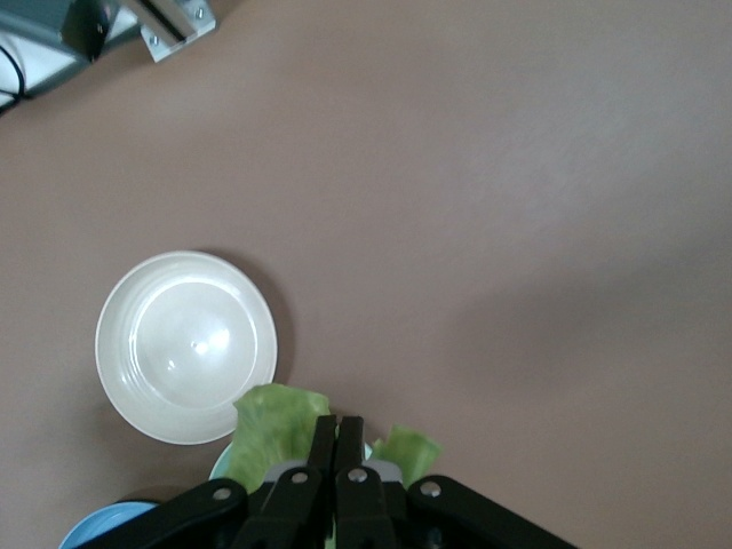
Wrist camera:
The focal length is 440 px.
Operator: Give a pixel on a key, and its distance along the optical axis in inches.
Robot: key not visible
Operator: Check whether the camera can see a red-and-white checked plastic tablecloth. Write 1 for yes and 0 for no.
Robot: 0
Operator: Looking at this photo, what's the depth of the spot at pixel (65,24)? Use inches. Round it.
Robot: 17
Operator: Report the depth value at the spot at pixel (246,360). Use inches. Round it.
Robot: 18
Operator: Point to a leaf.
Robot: (280,418)
